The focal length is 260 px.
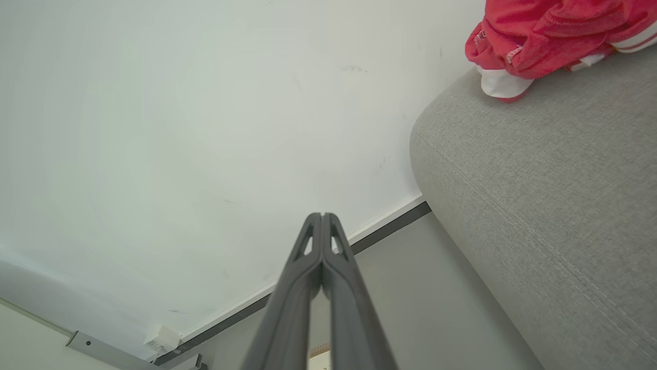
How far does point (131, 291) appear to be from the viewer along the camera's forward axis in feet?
2.558

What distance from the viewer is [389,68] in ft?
1.767

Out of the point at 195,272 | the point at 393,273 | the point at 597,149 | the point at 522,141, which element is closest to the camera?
the point at 597,149

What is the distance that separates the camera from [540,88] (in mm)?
264

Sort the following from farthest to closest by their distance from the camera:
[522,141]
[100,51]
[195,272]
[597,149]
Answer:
[195,272] → [100,51] → [522,141] → [597,149]

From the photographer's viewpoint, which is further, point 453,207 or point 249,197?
point 249,197

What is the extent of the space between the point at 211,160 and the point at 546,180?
59.8 centimetres

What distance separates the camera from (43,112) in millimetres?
517

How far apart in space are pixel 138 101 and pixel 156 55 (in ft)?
0.340

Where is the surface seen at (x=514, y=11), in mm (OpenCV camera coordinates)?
(171, -160, 242)

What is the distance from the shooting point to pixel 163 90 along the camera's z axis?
1.711 ft

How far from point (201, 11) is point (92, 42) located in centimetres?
21.8

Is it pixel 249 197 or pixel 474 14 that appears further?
pixel 249 197

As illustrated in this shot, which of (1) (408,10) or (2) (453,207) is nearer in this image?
(2) (453,207)

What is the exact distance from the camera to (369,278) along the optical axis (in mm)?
683

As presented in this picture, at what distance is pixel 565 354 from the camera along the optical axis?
17.6 cm

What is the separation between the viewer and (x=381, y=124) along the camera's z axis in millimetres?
592

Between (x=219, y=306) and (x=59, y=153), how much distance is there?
0.613 metres

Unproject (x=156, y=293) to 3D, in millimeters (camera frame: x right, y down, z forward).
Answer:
(-559, 349, 794)

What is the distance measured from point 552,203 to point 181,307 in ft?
3.323

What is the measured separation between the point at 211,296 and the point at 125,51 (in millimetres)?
704

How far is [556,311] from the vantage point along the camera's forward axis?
0.180 meters

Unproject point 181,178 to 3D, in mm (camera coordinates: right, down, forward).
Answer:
(-352, -15, 614)
